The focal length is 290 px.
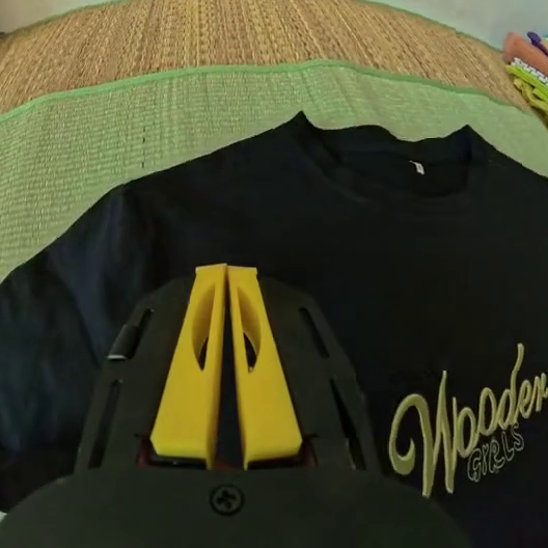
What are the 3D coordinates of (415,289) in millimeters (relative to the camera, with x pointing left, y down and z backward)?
(-107, 11, -209)

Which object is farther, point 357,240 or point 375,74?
point 375,74

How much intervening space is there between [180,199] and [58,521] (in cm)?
19.1

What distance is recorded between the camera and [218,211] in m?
0.196

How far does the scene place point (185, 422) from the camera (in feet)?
0.206

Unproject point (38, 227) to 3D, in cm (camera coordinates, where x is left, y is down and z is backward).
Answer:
(19.0, -4.0, -18.7)

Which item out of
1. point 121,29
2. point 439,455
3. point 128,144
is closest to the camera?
point 439,455

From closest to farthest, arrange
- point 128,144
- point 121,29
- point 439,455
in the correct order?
point 439,455 < point 128,144 < point 121,29

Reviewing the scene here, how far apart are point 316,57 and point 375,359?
1.074 feet

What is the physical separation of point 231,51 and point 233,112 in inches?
4.43

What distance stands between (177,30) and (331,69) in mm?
199

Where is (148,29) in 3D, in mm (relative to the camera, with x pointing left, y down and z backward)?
(149, -323, -280)

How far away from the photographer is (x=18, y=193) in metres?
0.192

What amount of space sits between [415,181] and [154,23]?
14.95 inches

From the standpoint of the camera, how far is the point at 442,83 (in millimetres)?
333

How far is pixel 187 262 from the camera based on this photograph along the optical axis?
0.592ft

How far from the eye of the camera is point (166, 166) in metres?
0.220

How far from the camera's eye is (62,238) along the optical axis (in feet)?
0.579

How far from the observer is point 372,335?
19.2cm

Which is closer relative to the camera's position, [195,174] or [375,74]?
[195,174]

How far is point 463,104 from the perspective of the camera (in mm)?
324

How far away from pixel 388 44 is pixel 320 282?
396 mm
